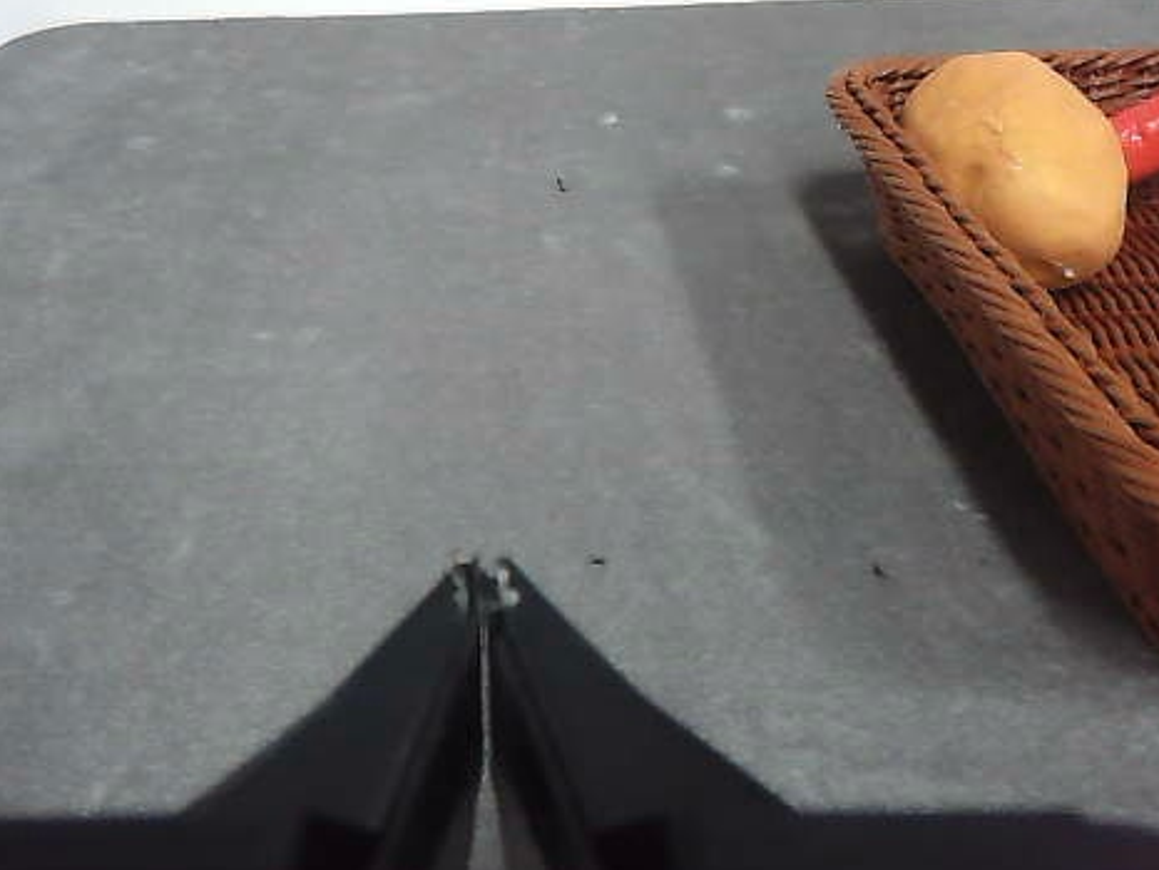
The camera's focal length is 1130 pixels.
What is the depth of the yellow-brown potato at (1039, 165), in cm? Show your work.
Physical span ≈ 8.5 cm
Edge pixels: (941, 67), (1118, 244)
Apparent span = √((1118 - 941)² + (244 - 67)²) = 250 px
Distance = focal length × physical span / apparent span = 1130 × 8.5 / 250 = 38.4 cm
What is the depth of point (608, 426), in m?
0.35
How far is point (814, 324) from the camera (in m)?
0.40
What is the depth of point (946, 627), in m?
0.28
